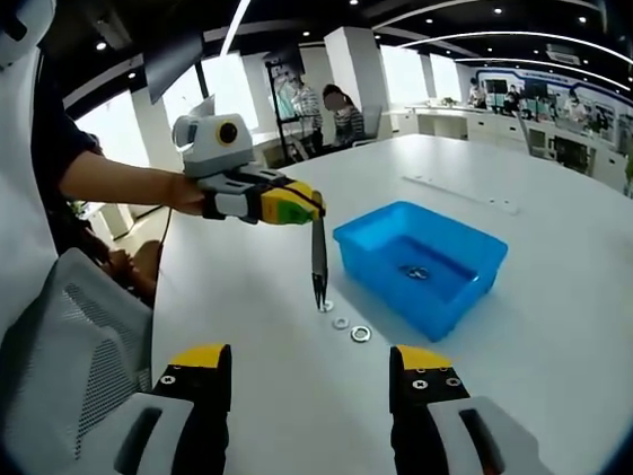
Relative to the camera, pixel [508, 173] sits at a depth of 47 cm.
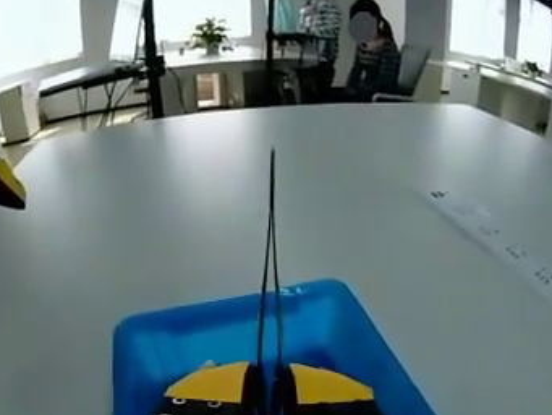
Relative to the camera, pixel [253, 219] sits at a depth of 33 cm.
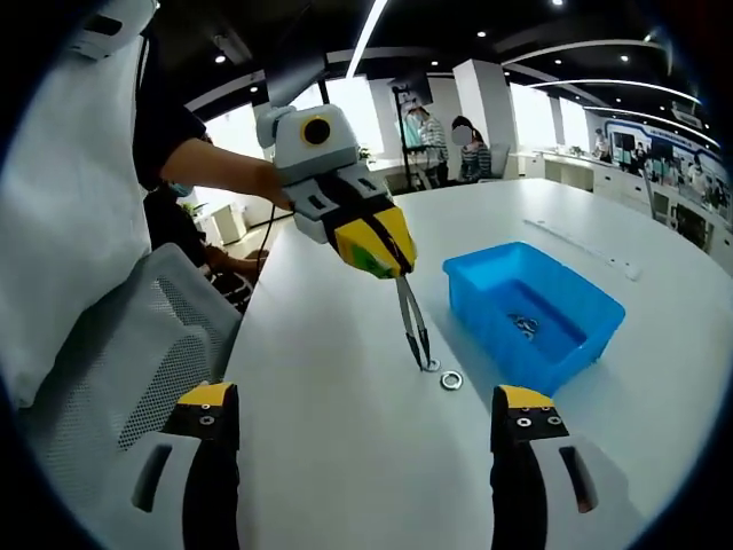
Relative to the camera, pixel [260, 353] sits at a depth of 25 cm.
